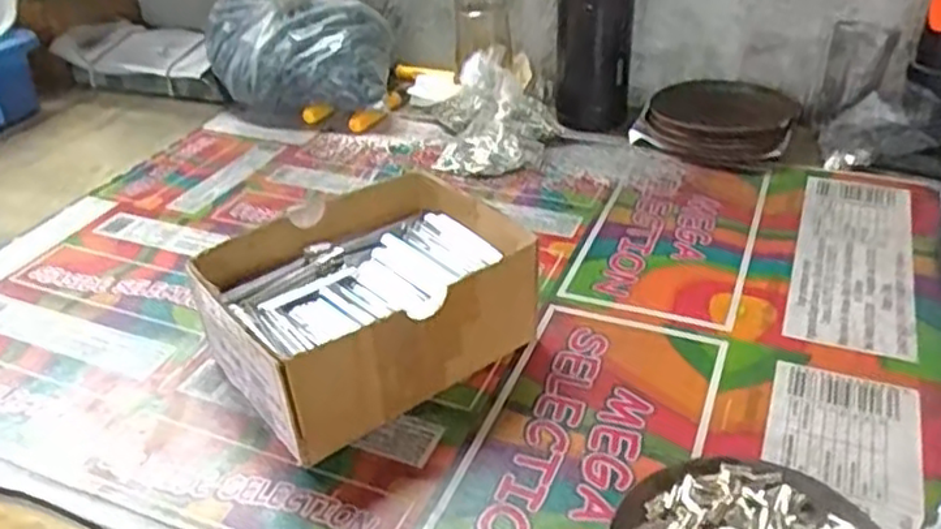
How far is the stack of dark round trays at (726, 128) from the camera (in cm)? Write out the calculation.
Edge pixels: (644, 105), (791, 134)
Actual span: about 12.7 cm
Apparent span = sqrt((791 - 644)^2 + (134 - 105)^2) = 150 px
Focal length: about 790 px
Distance = focal length * actual span / apparent span = 790 * 12.7 / 150 = 66.9 cm
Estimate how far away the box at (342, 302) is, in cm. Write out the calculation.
Edge pixels: (230, 383), (515, 221)
Actual span: about 18.8 cm
Apparent span = sqrt((515 - 230)^2 + (383 - 221)^2) = 328 px
Distance = focal length * actual span / apparent span = 790 * 18.8 / 328 = 45.3 cm
